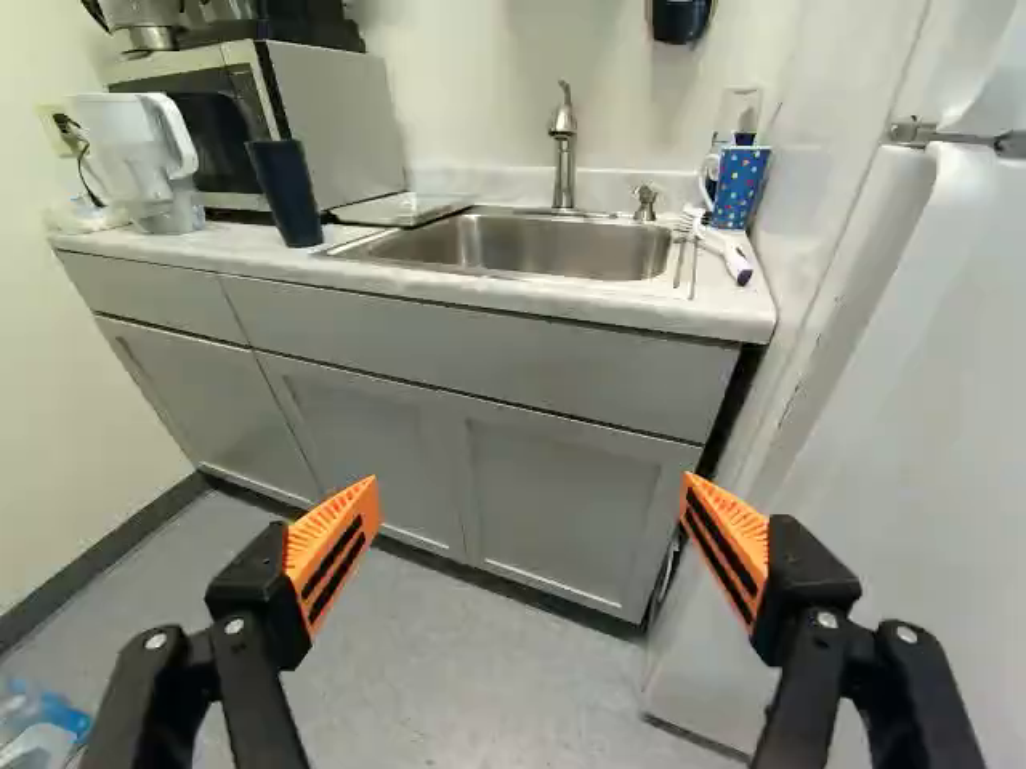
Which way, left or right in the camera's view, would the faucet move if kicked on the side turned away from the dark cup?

Left

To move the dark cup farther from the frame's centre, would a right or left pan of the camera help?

Right

